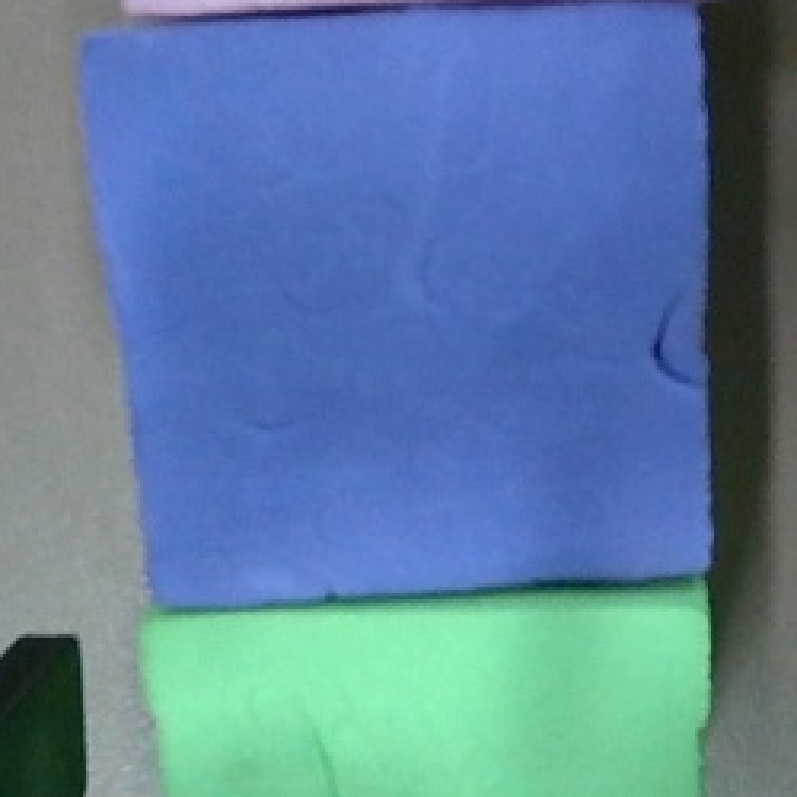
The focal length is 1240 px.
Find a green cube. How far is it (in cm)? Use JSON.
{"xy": [425, 785], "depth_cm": 12.6}
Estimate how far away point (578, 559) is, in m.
0.123
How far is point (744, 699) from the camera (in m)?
0.188
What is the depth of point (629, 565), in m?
0.124
